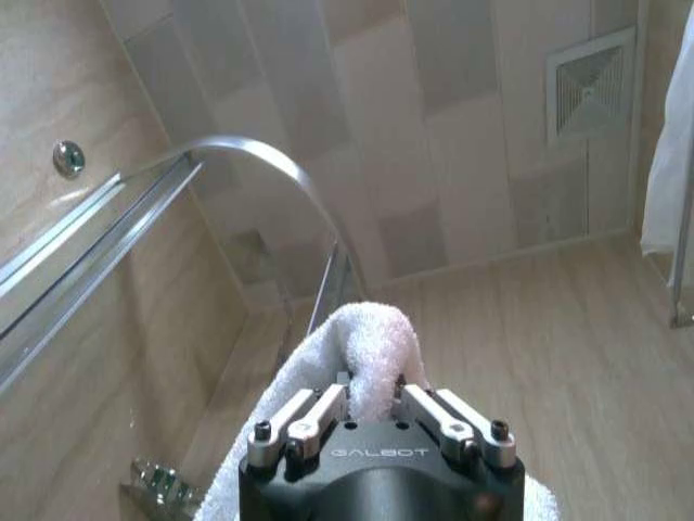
How far does the point at <438, 103> sit from the point at <52, 147>? Measure in m. Digits only. Answer: 1.48
How far from the camera would you say the point at <290, 237> is? Measure in m. Digits only. Answer: 1.87
Order the square vent and the point at <602, 465> by distance to the camera: which is closest? Answer: point at <602, 465>
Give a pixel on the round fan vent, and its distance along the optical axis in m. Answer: No round fan vent in view
